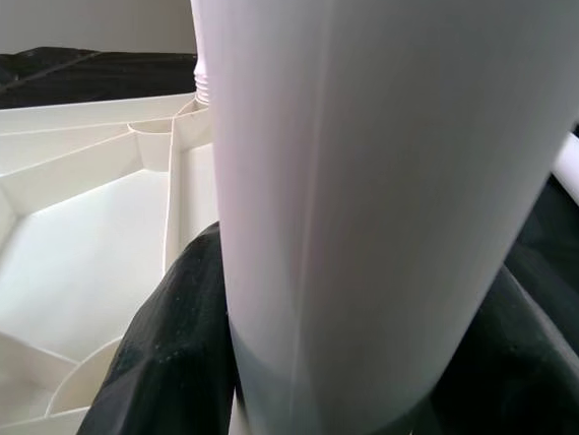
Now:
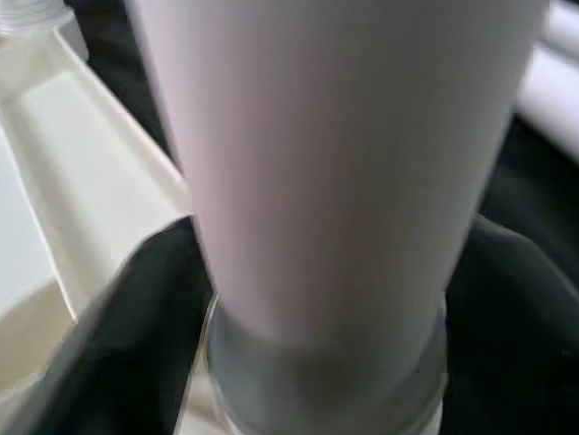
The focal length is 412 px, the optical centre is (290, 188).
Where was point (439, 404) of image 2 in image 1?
out of view
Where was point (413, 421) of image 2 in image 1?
out of view
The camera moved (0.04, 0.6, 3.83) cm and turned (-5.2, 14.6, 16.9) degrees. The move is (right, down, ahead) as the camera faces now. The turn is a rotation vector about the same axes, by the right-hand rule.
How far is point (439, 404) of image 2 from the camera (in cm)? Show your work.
In image 1: out of view, so can't triangulate
Estimated depth ≈ 6.9 cm
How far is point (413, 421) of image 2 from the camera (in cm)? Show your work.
In image 1: out of view, so can't triangulate
Estimated depth ≈ 6.7 cm
